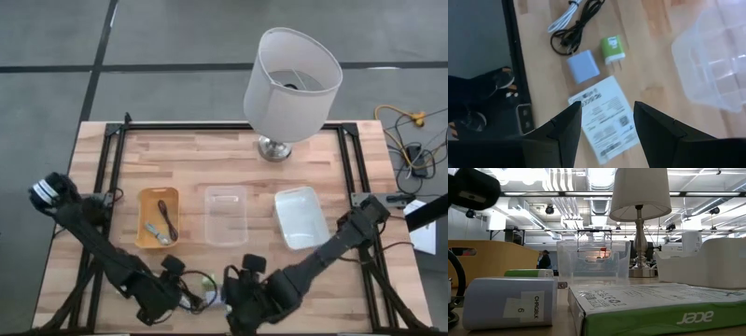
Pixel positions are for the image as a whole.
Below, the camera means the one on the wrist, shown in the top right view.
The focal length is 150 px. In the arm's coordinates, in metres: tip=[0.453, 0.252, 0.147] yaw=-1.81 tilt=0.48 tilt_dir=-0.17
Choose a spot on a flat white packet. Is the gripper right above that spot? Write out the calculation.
Flat white packet: at (604, 116)
Spot straight below the gripper: (606, 106)
Gap right in the image ≈ -0.003 m
Gap up in the image ≈ -0.016 m
Image right, in the arm's axes = (cos(yaw), sin(yaw)) = (cos(-1.81), sin(-1.81)) = (-0.237, -0.972)
Image up, in the arm's axes = (-sin(yaw), cos(yaw)) = (0.972, -0.237)
Move = gap right · image right + gap up · image up = -0.003 · (-0.237, -0.972) + (-0.016) · (0.972, -0.237) = (-0.015, 0.007) m
Goal = tip + move = (0.453, 0.252) + (-0.015, 0.007) = (0.438, 0.259) m
Length of the move = √((-0.015)² + 0.007²) = 0.017 m
Lined up (within 0.02 m)? 0.017 < 0.02, so yes
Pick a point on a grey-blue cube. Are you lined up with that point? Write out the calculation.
Grey-blue cube: at (583, 65)
Spot straight below the gripper: (606, 106)
Gap right in the image ≈ -0.035 m
Gap up in the image ≈ 0.062 m
Image right, in the arm's axes = (cos(yaw), sin(yaw)) = (cos(-1.81), sin(-1.81)) = (-0.237, -0.972)
Image up, in the arm's axes = (-sin(yaw), cos(yaw)) = (0.972, -0.237)
Move = gap right · image right + gap up · image up = -0.035 · (-0.237, -0.972) + 0.062 · (0.972, -0.237) = (0.069, 0.019) m
Goal = tip + move = (0.453, 0.252) + (0.069, 0.019) = (0.522, 0.271) m
Length of the move = √(0.069² + 0.019²) = 0.072 m
Lined up (within 0.02 m)? 0.072 ≥ 0.02, so no
